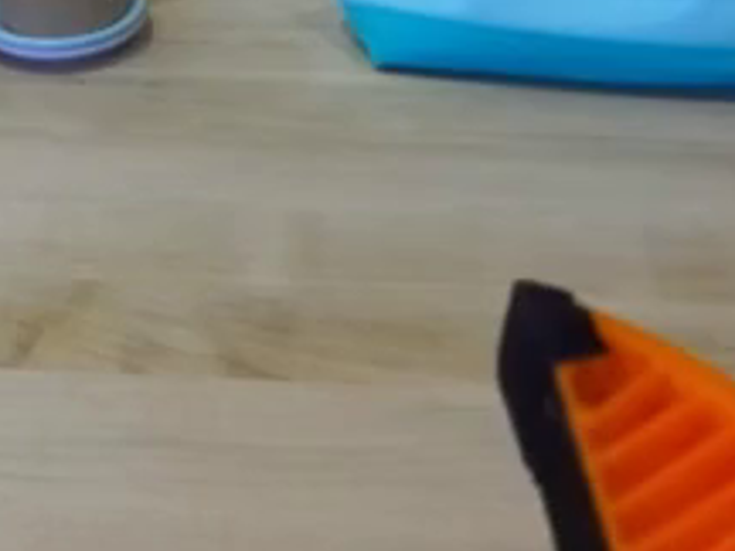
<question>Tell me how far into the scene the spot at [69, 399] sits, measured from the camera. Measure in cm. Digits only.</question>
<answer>38.6</answer>
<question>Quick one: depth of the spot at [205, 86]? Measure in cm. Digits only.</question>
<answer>53.3</answer>
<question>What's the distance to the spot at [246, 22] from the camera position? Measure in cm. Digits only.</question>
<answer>57.7</answer>
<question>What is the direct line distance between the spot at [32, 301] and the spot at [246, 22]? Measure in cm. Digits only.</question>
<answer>21.1</answer>
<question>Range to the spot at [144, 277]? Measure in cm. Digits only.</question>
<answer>43.4</answer>
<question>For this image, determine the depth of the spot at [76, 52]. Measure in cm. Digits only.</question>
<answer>52.8</answer>
